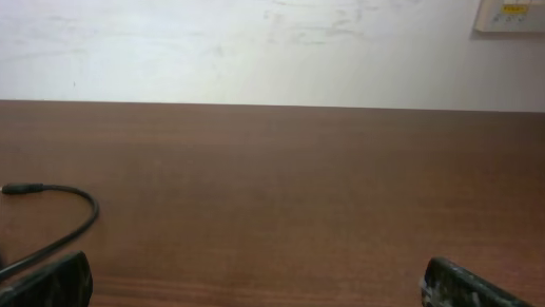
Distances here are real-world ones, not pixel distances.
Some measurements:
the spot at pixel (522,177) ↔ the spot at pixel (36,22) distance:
77 cm
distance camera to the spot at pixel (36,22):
55 cm
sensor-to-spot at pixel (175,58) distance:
59 cm
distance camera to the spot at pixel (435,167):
47 cm
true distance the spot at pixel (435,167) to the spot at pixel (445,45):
24 cm
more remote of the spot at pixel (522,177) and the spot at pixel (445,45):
the spot at pixel (445,45)
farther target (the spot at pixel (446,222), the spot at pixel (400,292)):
the spot at pixel (446,222)
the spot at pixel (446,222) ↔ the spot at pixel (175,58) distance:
48 cm
